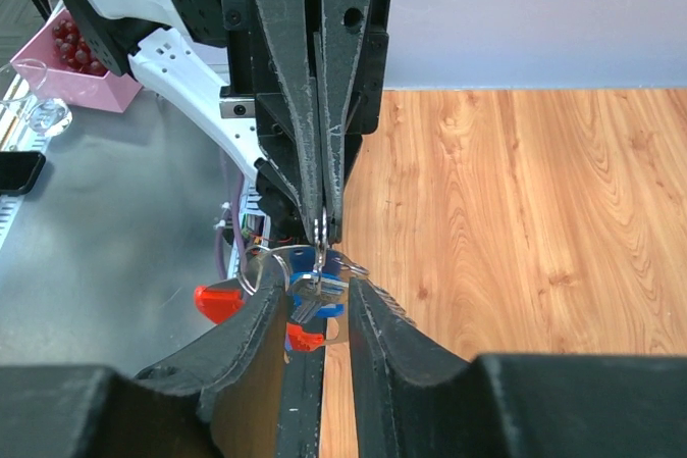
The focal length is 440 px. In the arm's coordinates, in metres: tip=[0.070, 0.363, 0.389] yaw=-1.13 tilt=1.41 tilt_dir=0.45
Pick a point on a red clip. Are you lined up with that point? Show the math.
Red clip: at (218, 304)
Going straight down, the gripper lands at: (331, 427)
Error right in the picture ~ -0.041 m
Error up in the picture ~ 0.012 m
Picture right, in the arm's axes = (cos(yaw), sin(yaw)) = (cos(-1.13), sin(-1.13)) = (0.427, -0.904)
Picture up, in the arm's axes = (-sin(yaw), cos(yaw)) = (0.904, 0.427)
Move = error right * picture right + error up * picture up = -0.041 * (0.427, -0.904) + 0.012 * (0.904, 0.427) = (-0.007, 0.042) m
New position = tip + move = (0.070, 0.363) + (-0.007, 0.042) = (0.063, 0.405) m
Distance to move = sqrt((-0.007)**2 + 0.042**2) = 0.043 m
Lined up (within 0.02 m)? 0.043 >= 0.02, so no
